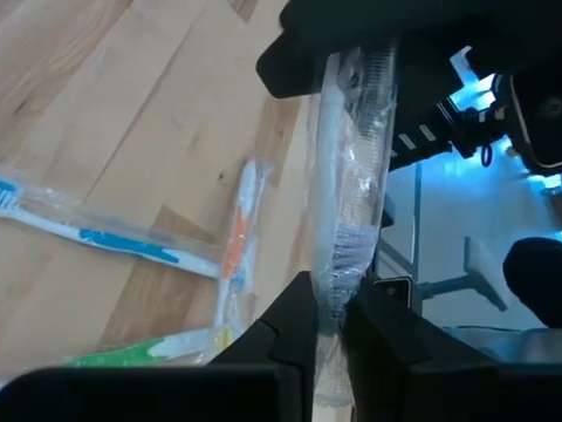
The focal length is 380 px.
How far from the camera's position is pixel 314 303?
0.083 meters

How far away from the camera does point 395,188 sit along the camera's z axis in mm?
2225

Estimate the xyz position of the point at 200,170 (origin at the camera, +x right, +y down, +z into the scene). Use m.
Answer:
(-0.062, -0.031, 0.296)

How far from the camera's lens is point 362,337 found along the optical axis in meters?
0.078

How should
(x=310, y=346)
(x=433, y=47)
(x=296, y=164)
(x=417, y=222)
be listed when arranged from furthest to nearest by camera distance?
(x=417, y=222)
(x=296, y=164)
(x=433, y=47)
(x=310, y=346)

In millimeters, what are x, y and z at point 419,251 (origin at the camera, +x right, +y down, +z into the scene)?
(825, 240, 2217)

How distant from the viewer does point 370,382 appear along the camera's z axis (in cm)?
7.4

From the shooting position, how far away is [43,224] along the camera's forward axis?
0.687ft

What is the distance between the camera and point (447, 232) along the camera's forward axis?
2.566 m

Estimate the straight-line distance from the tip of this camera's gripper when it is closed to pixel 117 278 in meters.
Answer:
0.168

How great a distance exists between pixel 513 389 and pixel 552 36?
0.104m

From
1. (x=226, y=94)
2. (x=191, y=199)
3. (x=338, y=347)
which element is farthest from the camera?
(x=226, y=94)

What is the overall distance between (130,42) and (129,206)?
5.01 inches

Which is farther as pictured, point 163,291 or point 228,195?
point 228,195

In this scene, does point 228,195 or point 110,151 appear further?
point 228,195

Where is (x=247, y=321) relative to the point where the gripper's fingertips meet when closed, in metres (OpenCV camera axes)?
(-0.039, 0.064, 0.179)

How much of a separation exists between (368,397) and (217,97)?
0.296 meters

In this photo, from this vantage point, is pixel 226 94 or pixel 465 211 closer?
pixel 226 94

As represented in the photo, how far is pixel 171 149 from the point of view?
283mm

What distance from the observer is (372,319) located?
74 mm

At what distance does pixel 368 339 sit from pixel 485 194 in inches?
148.49

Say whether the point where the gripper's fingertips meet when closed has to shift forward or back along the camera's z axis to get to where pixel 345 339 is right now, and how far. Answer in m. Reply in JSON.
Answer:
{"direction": "back", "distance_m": 0.018}

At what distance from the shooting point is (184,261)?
25.6 centimetres

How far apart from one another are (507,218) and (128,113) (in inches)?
160.95

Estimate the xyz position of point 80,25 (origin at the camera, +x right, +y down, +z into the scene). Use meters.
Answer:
(-0.135, -0.125, 0.260)

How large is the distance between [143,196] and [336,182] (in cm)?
19.2

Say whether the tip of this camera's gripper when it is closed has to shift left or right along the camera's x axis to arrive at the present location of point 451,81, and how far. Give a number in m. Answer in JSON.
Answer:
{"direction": "right", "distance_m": 0.047}
